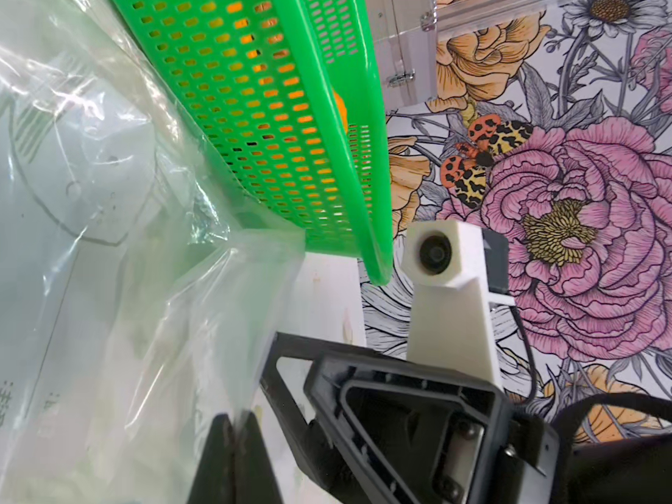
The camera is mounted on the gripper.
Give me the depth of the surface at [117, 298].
17.1 centimeters
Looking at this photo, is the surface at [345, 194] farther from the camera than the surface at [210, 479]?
Yes
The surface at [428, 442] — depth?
18.7 centimeters
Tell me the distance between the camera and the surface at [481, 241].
23.7 centimeters
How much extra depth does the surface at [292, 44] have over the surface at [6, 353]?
4.4 centimeters
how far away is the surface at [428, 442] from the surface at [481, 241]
9.9 centimeters
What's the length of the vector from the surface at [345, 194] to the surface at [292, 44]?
8.6 centimeters
